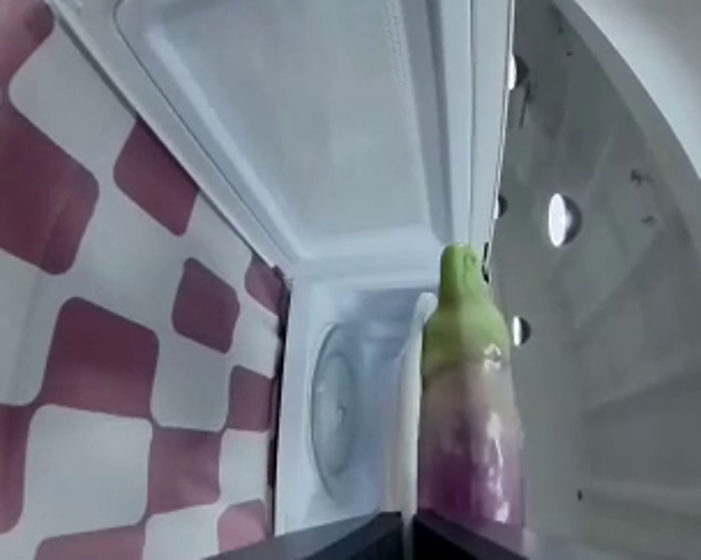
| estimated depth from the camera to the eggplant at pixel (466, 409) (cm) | 10 |
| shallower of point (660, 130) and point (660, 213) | point (660, 130) |
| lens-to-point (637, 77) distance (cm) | 149 |
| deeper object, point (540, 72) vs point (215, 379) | point (540, 72) |
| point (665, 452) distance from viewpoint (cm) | 242 |
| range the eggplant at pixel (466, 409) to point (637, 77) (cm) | 242 |
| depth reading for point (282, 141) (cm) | 26 |
